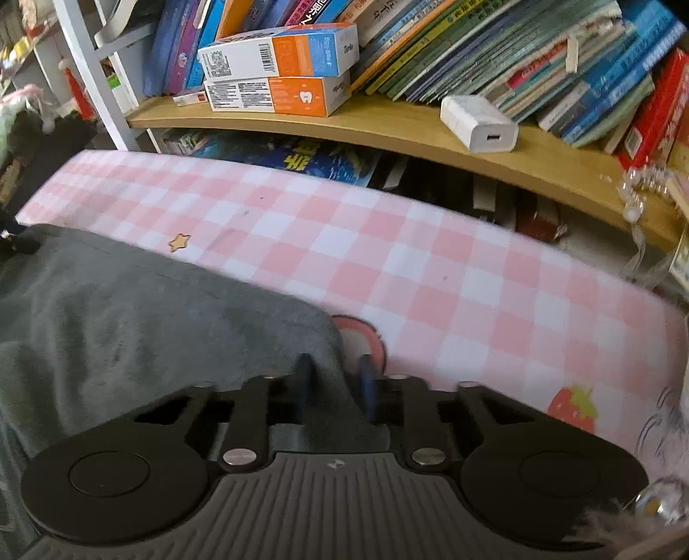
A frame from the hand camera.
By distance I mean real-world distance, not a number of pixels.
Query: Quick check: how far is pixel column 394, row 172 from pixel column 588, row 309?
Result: About 27.2 cm.
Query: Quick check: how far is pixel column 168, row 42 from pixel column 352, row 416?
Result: About 47.7 cm.
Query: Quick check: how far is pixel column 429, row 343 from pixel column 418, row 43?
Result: About 23.9 cm.
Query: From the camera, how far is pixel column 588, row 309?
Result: About 16.8 cm.
